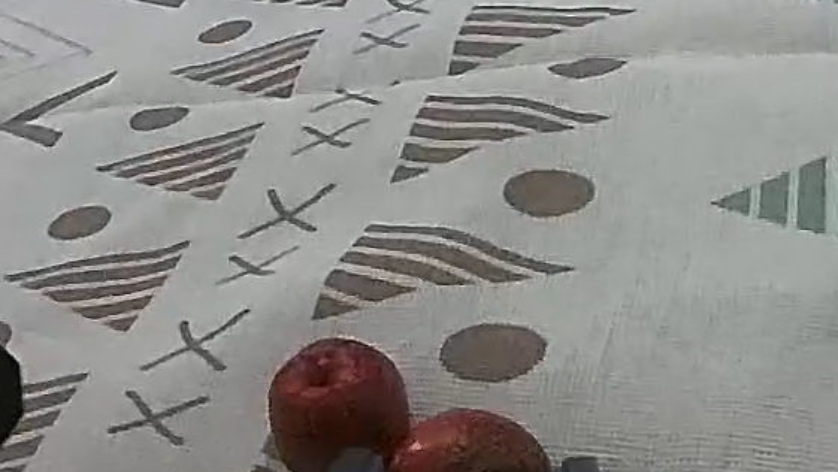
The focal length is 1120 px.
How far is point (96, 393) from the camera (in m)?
0.216
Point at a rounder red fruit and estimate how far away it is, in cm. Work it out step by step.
Location: (338, 395)
Endpoints: (271, 429), (400, 378)
Size in the image = sqrt((400 - 271)^2 + (429 - 378)^2) = 139 px
Physical size: about 2.4 cm
Depth = focal length * physical size / size in the image = 1120 * 2.4 / 139 = 19.3 cm
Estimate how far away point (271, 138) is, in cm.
28.6
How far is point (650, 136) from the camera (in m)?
0.242
